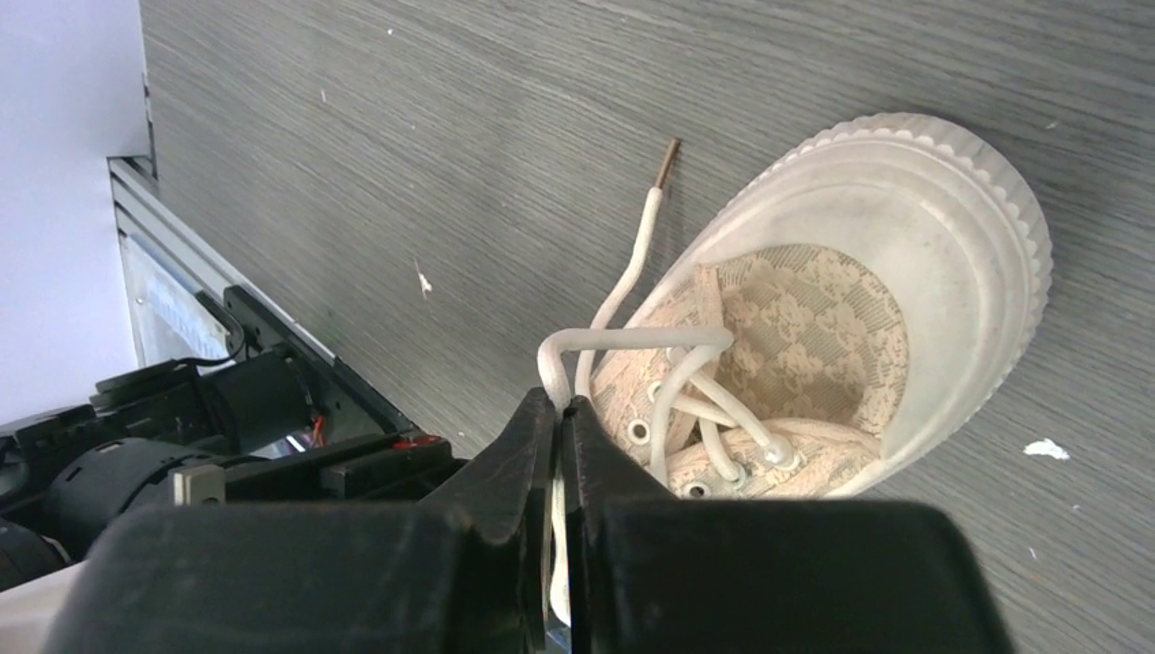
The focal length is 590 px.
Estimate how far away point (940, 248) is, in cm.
13.5
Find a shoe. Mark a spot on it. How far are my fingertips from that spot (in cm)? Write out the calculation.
Where the fingertips would meet: pixel (558, 406), depth ≈ 14.9 cm
Shoe: pixel (868, 266), depth ≈ 14.4 cm
Forward = object depth - fingertip depth = 14.4 - 14.9 = -0.5 cm
Right of the fingertips ≈ 7.6 cm
Down from the fingertips ≈ -3.5 cm
Straight-line distance = sqrt(forward^2 + right^2 + down^2) = sqrt((-0.5)^2 + 7.6^2 + (-3.5)^2) = 8.4 cm
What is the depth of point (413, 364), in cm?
35.9
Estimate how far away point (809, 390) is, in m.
0.184
